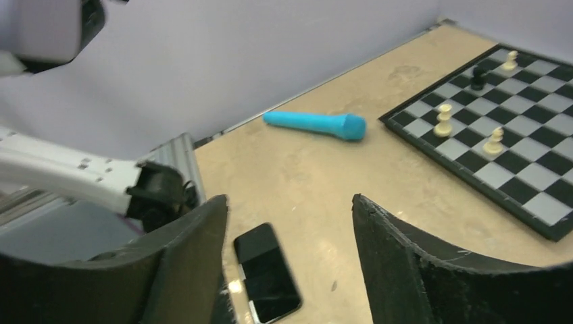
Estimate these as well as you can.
Seen from the camera, the blue microphone-shaped toy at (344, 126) lies at a depth of 53 cm.
The left/right displacement of the blue microphone-shaped toy relative to the tool tip is 10 cm to the right.
